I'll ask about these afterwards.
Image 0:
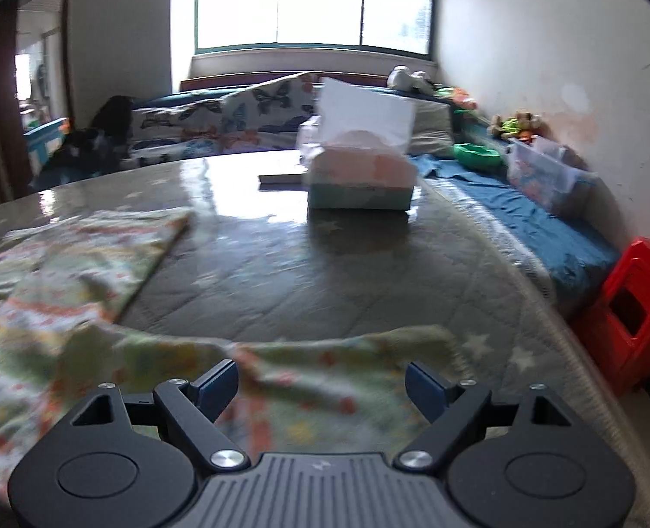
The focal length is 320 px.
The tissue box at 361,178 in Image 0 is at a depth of 0.33 meters.
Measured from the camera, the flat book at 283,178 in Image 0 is 0.42 meters away.
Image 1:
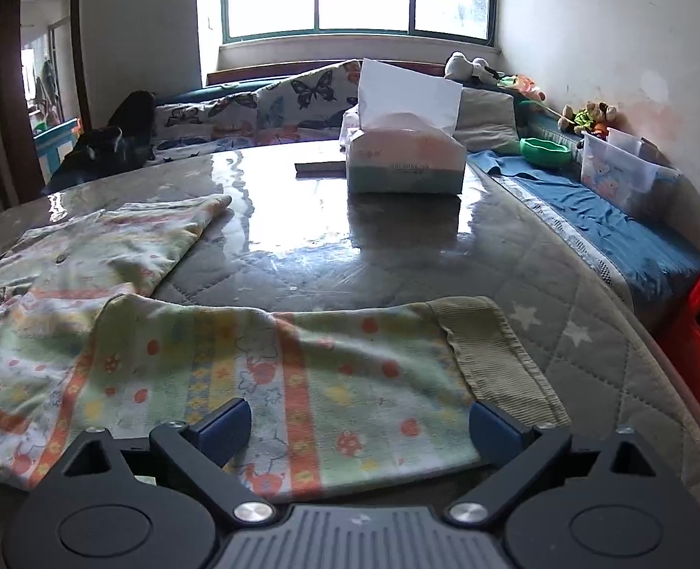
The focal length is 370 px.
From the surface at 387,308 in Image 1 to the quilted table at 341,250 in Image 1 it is 0.08 meters.
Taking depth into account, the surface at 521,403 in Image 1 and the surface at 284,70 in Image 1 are 2.41 meters apart.
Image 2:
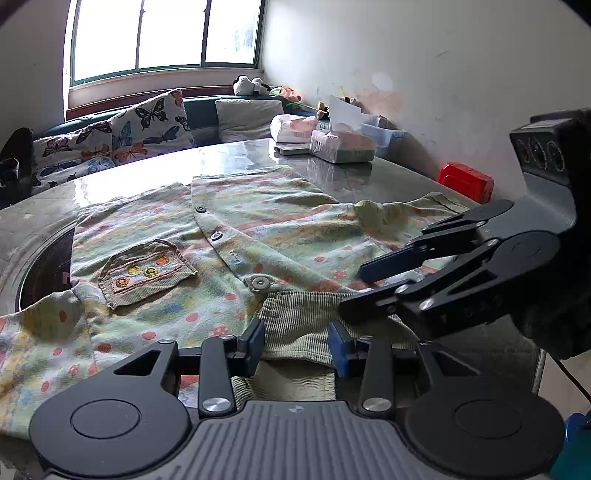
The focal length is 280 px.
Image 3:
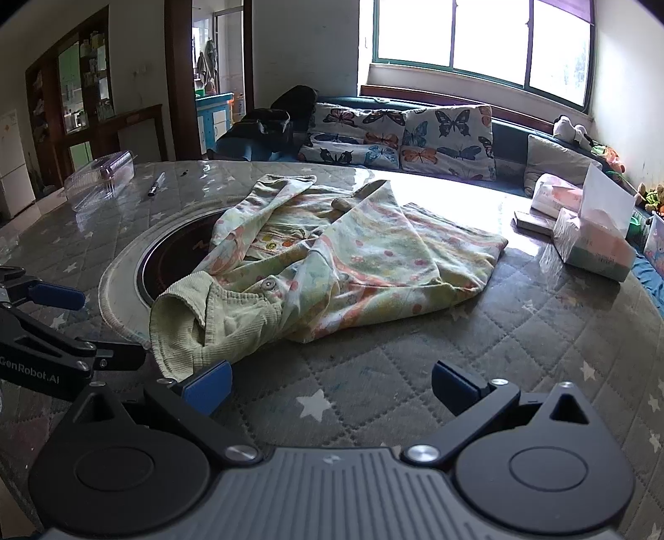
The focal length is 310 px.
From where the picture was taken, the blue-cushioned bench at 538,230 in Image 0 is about 1.06 meters away.
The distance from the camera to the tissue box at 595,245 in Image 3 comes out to 0.31 meters.
